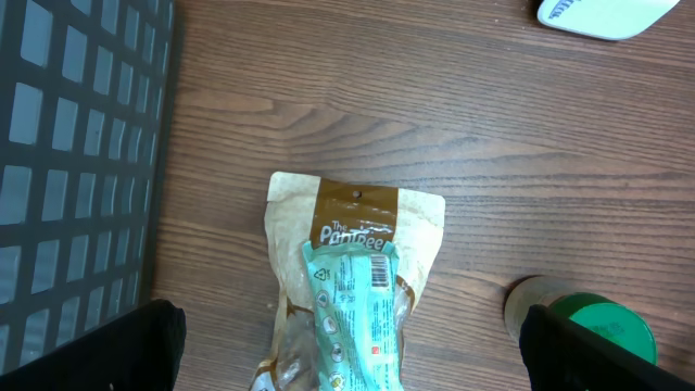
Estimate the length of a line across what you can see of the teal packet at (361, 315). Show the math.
Physical size ~ 6.1 cm
Edge pixels: (314, 317), (395, 315)
Size in the image = sqrt((395 - 314)**2 + (317 - 315)**2) = 81 px
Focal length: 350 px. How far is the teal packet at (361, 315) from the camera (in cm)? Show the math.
Depth = focal length * physical size / size in the image = 350 * 6.1 / 81 = 26.4 cm
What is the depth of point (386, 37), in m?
0.317
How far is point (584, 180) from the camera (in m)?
0.311
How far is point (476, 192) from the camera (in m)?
0.313
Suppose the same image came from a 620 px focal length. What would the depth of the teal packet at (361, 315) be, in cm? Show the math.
Depth = focal length * physical size / size in the image = 620 * 6.1 / 81 = 46.7 cm
